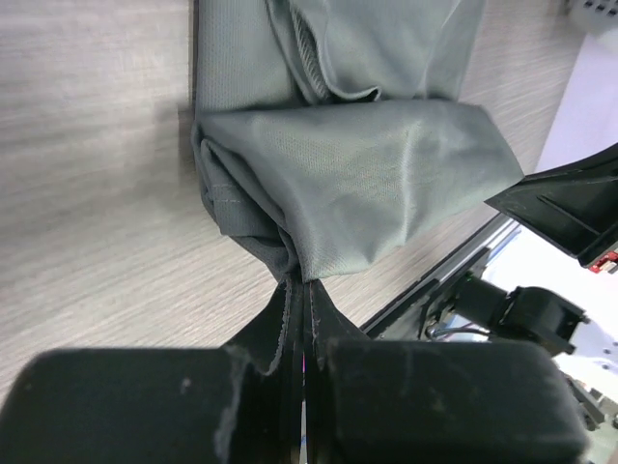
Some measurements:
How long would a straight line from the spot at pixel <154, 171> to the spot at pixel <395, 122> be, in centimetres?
about 12.9 cm

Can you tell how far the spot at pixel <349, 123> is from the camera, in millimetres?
about 188 mm

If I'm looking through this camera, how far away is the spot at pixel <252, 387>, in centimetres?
about 4.1 cm

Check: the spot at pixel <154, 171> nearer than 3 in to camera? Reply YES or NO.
NO

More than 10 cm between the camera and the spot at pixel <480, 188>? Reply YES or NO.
YES

